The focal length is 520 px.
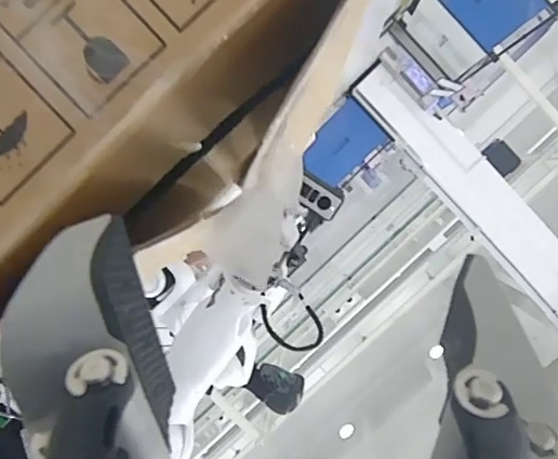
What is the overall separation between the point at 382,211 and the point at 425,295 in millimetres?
1273

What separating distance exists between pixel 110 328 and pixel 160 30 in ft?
0.35

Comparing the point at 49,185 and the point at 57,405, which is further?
the point at 49,185

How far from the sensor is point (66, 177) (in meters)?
0.17

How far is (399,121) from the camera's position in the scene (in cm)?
572.1

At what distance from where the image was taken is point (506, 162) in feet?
18.78

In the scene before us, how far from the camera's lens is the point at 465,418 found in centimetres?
8.0

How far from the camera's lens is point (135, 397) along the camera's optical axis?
0.283 ft

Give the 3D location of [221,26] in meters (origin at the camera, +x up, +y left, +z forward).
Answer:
(0.063, 0.018, 0.164)

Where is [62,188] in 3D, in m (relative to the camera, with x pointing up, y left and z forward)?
(0.013, 0.069, 0.166)

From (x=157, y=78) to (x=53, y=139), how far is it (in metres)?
0.04

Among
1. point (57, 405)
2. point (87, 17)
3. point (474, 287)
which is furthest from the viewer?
point (87, 17)

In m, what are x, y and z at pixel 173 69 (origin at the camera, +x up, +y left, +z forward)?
(0.050, 0.033, 0.165)

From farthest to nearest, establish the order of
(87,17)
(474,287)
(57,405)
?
(87,17) > (474,287) > (57,405)

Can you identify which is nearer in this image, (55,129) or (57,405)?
(57,405)

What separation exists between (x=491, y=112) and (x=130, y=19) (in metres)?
6.38

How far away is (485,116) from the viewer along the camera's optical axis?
593.3 cm

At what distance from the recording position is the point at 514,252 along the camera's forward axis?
5419 millimetres

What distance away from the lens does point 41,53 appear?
0.537ft

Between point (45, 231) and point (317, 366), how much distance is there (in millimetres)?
7274

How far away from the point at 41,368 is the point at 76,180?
9.0 centimetres

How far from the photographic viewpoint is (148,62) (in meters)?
0.16
